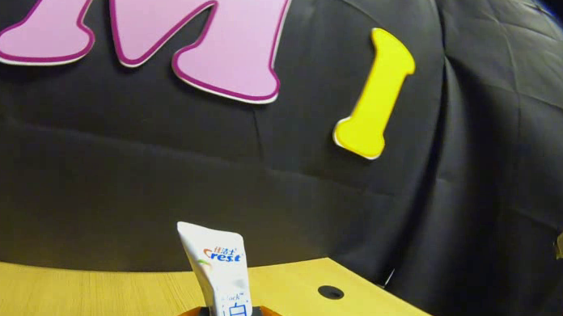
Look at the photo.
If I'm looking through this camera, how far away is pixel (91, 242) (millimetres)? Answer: I'd estimate 243 millimetres.
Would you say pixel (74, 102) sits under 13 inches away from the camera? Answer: Yes.
